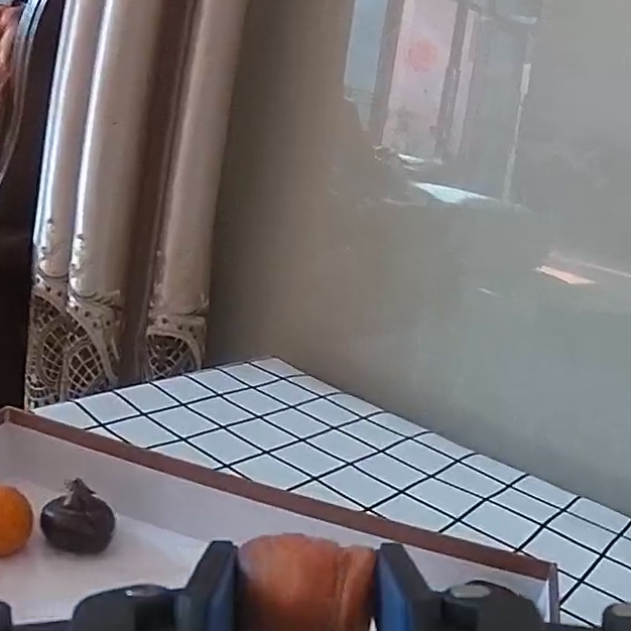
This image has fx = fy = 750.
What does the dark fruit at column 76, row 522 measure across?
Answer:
around 0.039 m
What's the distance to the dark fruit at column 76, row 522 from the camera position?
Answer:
around 0.382 m
